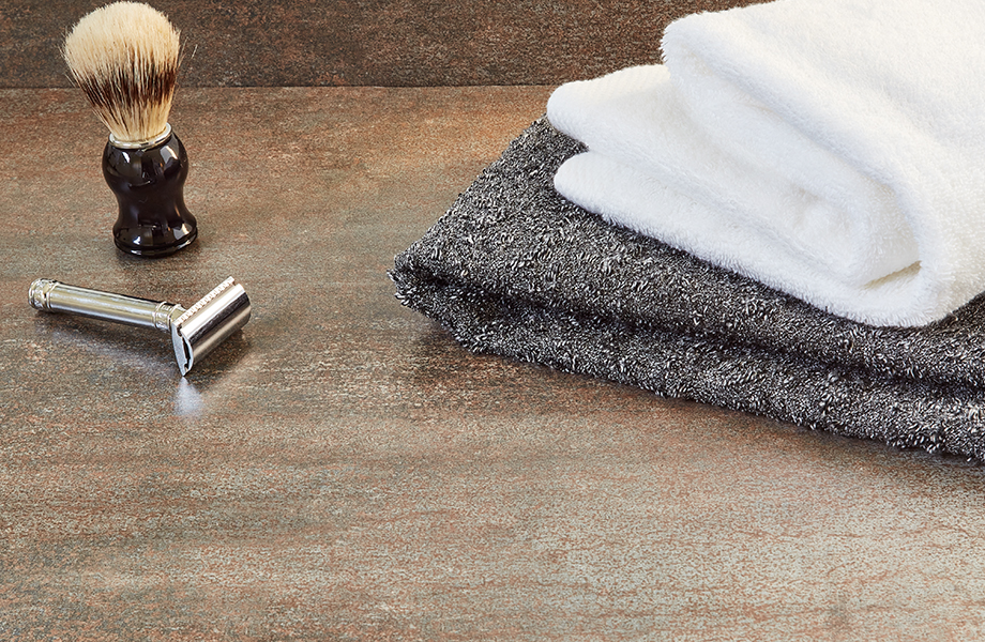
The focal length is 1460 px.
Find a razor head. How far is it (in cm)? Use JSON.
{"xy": [209, 323], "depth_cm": 58.8}
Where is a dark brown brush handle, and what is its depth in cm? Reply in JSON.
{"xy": [150, 197], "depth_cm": 64.6}
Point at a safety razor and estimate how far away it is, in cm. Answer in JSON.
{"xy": [154, 314], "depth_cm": 59.2}
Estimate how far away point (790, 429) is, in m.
0.552
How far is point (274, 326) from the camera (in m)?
0.612
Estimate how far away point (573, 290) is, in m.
0.572
